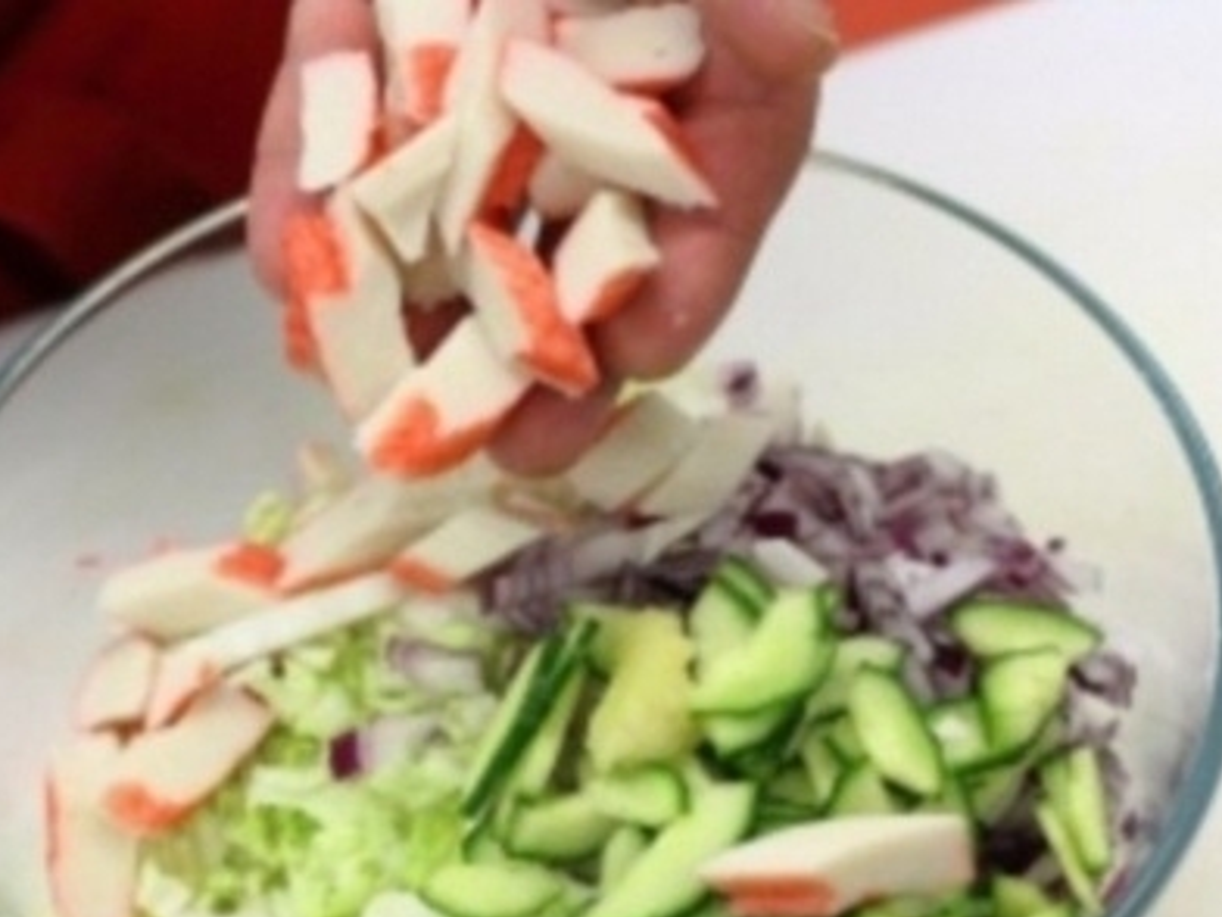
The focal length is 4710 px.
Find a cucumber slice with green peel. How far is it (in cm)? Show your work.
Pixel: (528, 718)
Edges: (472, 815), (584, 619)
Size in the image = sqrt((584 - 472)^2 + (815 - 619)^2) = 226 px
True size: about 4.0 cm
Depth = focal length * true size / size in the image = 4710 * 4.0 / 226 = 83.4 cm
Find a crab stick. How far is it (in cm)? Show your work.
Pixel: (843, 865)
Edges: (706, 881), (971, 846)
Size in the image = sqrt((971 - 706)^2 + (881 - 846)^2) = 267 px
True size: about 4.5 cm
Depth = focal length * true size / size in the image = 4710 * 4.5 / 267 = 79.4 cm
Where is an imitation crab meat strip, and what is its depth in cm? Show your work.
Pixel: (260, 640)
Edges: (151, 693), (391, 578)
Size in the image = sqrt((391 - 151)^2 + (693 - 578)^2) = 266 px
True size: about 4.9 cm
Depth = focal length * true size / size in the image = 4710 * 4.9 / 266 = 86.8 cm
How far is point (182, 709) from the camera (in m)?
0.855
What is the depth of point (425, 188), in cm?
80.8
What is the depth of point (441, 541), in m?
0.854
